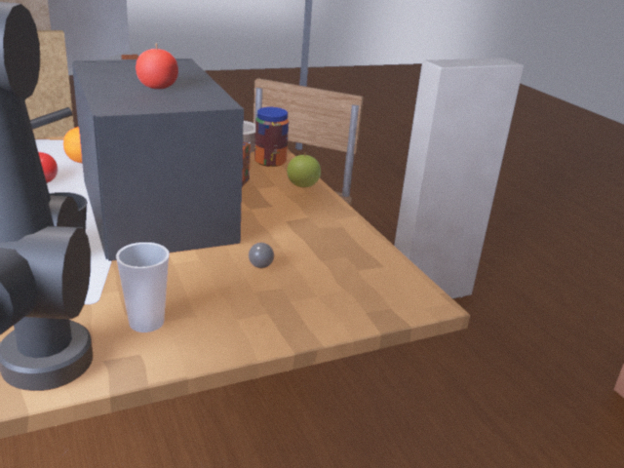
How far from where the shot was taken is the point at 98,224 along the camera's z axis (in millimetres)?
1080

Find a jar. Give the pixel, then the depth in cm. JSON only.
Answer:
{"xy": [271, 136], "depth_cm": 141.0}

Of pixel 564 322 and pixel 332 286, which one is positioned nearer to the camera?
pixel 332 286

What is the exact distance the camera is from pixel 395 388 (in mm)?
2196

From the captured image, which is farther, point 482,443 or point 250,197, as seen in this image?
point 482,443

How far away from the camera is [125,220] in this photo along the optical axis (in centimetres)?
101.6

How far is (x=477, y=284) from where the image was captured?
284.9 cm

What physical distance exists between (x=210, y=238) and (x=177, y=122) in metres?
0.215

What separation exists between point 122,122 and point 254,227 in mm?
334

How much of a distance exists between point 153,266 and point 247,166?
21.70 inches

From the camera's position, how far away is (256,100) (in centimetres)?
242.1

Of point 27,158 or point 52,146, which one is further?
point 52,146

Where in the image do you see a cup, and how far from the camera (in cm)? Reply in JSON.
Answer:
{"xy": [144, 284], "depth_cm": 83.8}

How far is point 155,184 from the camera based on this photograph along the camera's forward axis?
1.008 meters

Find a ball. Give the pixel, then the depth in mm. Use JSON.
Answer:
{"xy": [261, 255], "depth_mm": 1029}

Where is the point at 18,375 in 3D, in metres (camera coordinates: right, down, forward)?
(-0.347, 0.167, 0.753)

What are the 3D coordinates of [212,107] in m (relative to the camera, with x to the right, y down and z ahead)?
(-0.157, -0.199, 1.004)

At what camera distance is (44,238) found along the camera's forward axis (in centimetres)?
55.0

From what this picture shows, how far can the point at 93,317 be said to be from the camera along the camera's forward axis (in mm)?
904

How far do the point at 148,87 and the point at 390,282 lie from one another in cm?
52.1
